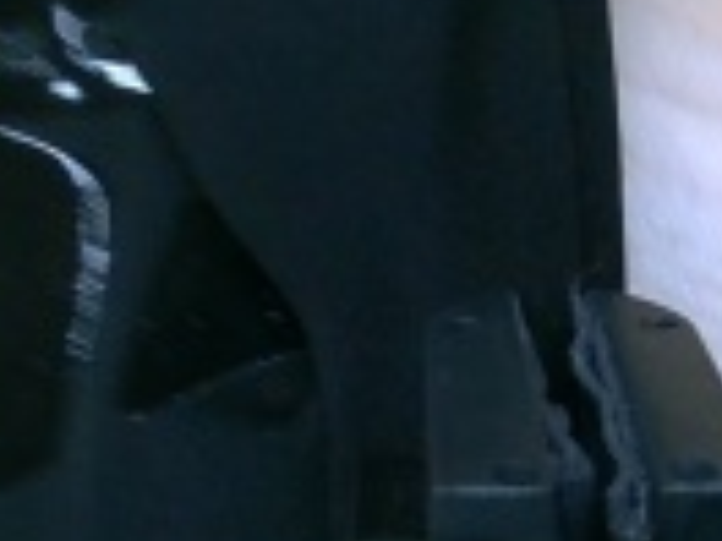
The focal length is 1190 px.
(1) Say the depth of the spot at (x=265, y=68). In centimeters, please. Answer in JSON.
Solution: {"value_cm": 14}
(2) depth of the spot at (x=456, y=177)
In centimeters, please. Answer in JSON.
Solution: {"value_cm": 13}
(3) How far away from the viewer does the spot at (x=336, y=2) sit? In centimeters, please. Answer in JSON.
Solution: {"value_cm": 15}
